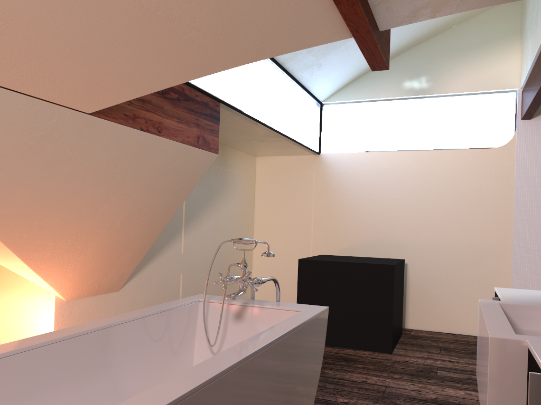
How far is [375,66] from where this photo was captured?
109 inches

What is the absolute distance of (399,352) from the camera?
162 inches

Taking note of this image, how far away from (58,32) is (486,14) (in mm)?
4688

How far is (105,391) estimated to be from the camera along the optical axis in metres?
1.95

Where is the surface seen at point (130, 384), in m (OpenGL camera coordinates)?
(-0.62, -0.73, -2.08)

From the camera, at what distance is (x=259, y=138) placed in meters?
4.54

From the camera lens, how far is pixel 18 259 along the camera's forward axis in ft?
7.84

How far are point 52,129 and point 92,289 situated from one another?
1485 millimetres

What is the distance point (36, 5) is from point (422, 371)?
11.1 ft

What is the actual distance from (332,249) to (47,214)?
11.7ft

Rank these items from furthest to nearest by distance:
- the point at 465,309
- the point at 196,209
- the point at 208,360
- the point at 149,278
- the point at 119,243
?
the point at 465,309, the point at 196,209, the point at 149,278, the point at 119,243, the point at 208,360

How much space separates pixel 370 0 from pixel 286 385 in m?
1.76

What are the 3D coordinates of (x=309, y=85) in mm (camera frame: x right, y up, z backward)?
(407, 1422, -4903)

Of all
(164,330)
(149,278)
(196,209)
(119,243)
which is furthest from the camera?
(196,209)

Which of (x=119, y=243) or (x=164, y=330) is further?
(x=119, y=243)

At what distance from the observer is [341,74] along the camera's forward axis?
198 inches

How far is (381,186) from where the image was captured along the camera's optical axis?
5.16 meters

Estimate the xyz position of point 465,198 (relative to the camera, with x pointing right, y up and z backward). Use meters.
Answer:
(2.01, 0.23, -4.84)

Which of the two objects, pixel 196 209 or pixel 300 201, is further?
pixel 300 201

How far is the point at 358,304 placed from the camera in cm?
413

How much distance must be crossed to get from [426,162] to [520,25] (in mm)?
1639

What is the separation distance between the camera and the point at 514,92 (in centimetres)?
473
